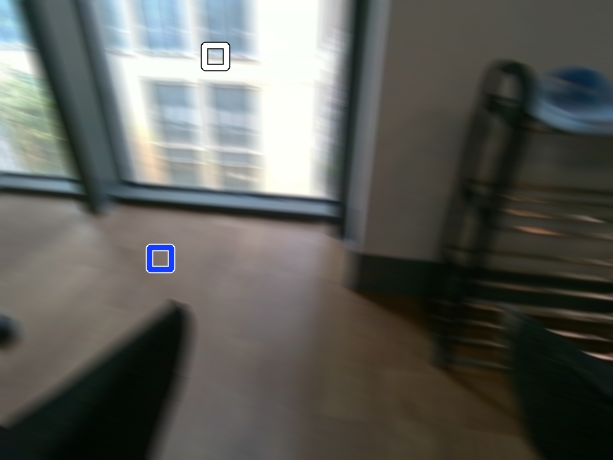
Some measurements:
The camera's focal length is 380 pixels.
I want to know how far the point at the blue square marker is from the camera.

973mm

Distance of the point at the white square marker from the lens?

1059mm

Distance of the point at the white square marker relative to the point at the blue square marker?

578mm

